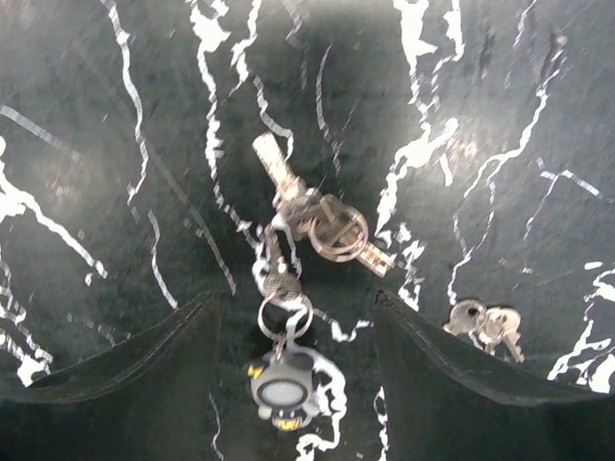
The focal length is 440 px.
Prompt: Where does the round grey fob at [284, 389] sit laterally compared with the fingertips, in centimetres?
Response: Left by 0.5 cm.

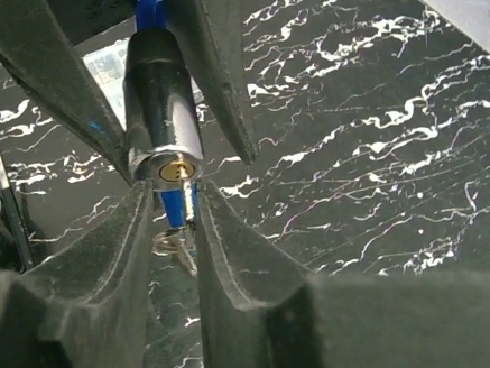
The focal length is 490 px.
Prompt: Where does the lock cylinder at [160, 110] sit laterally compared with the fingertips, in centimetres?
Response: Left by 0.4 cm.

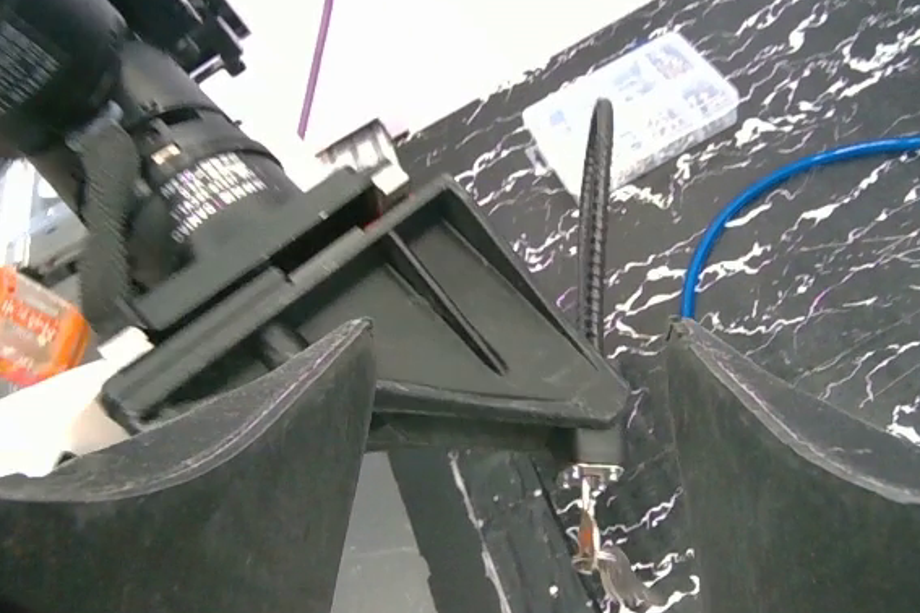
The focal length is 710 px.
Prompt: Where does the lock at [597, 433] sit laterally compared with the fingertips, in centimetres?
Response: Right by 2.1 cm.

